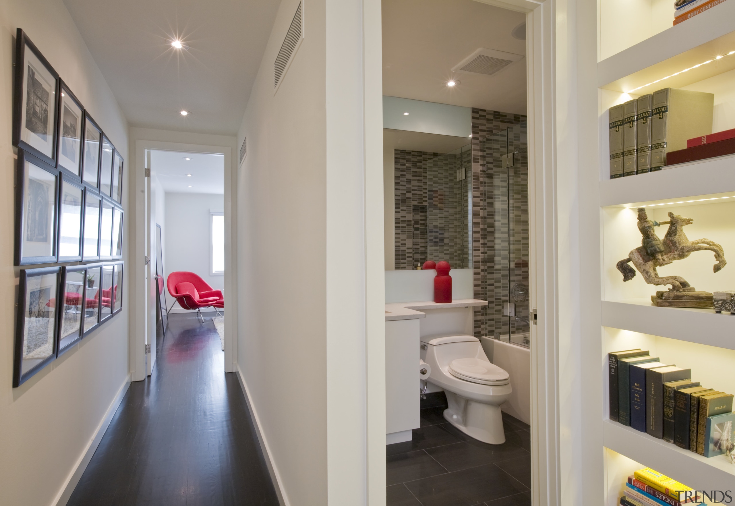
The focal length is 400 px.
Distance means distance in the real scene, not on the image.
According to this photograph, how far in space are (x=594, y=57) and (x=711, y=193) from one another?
68cm

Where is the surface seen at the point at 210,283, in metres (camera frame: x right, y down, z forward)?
(-3.56, 0.70, 9.12)

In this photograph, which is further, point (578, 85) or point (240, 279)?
point (240, 279)

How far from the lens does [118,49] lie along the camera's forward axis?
8.15ft

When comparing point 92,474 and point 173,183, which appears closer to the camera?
point 92,474

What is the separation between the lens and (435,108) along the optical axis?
3.27 metres

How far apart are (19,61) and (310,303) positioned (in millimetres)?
1365

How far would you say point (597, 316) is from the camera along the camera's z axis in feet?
4.95

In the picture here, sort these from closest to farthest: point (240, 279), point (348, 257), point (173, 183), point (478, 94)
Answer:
point (348, 257) < point (478, 94) < point (240, 279) < point (173, 183)

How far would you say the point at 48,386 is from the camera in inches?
69.2

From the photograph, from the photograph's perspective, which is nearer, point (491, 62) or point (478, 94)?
point (491, 62)

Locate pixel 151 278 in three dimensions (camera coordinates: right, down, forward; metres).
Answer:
(-2.34, 0.27, 4.34)

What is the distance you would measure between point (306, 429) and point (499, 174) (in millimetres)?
2503

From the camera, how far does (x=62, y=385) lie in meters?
1.95

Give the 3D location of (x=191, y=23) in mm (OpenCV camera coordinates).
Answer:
(-959, -1254, 2188)

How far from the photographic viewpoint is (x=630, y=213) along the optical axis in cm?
156

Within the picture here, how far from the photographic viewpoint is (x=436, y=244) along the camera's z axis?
3.33 metres

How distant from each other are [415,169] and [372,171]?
2081 millimetres

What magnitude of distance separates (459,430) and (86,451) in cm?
231

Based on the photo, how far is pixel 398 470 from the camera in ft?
7.50

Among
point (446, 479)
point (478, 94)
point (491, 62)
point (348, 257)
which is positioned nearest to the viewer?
point (348, 257)

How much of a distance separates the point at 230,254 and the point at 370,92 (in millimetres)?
3418

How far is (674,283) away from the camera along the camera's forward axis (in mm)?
1370
